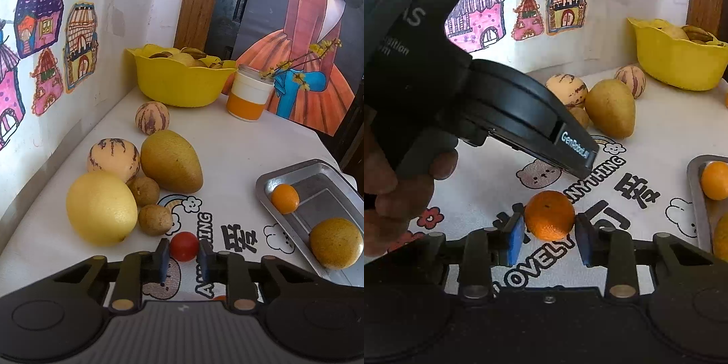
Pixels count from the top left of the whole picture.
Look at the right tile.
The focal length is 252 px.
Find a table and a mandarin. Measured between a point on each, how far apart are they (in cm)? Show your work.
Table: pixel (674, 136), depth ≈ 27.3 cm
Mandarin: pixel (549, 214), depth ≈ 12.6 cm
Difference across the image ≈ 15.9 cm
Depth difference = 27.3 − 12.6 = 14.7 cm
Distance = √(difference across the image² + depth difference²) = √(15.9² + 14.7²) = 21.7 cm
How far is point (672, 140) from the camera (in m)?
0.265
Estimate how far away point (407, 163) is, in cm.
9.8
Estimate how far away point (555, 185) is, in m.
0.205
